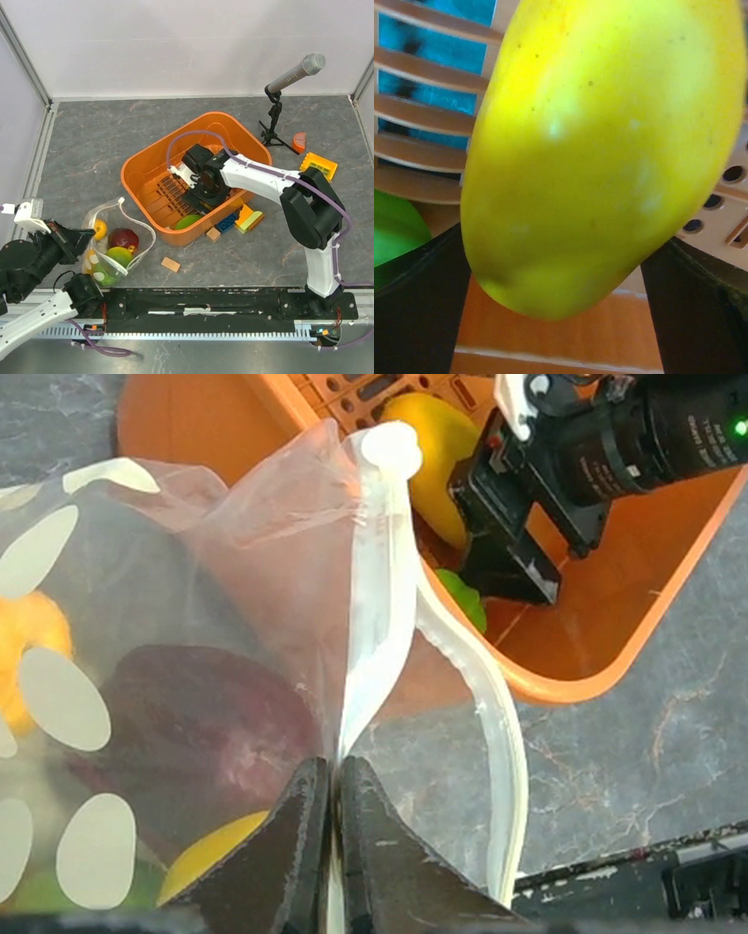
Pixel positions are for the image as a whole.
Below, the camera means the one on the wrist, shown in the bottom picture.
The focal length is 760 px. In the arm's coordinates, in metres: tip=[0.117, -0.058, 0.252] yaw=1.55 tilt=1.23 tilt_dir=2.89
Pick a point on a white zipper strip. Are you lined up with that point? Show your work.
White zipper strip: pixel (387, 592)
Where the gripper would land, going straight down: (48, 851)
Error right in the picture ≈ 0.001 m
Error up in the picture ≈ 0.033 m
Picture right, in the arm's axes = (cos(yaw), sin(yaw)) = (cos(1.55), sin(1.55)) = (0.021, 1.000)
Picture up, in the arm's axes = (-sin(yaw), cos(yaw)) = (-1.000, 0.021)
Move = error right × picture right + error up × picture up = 0.001 × (0.021, 1.000) + 0.033 × (-1.000, 0.021) = (-0.033, 0.002) m
Goal = tip + move = (0.117, -0.058) + (-0.033, 0.002) = (0.084, -0.056) m
Distance to move = √((-0.033)² + 0.002²) = 0.033 m
Lined up (within 0.02 m)? 0.033 ≥ 0.02, so no
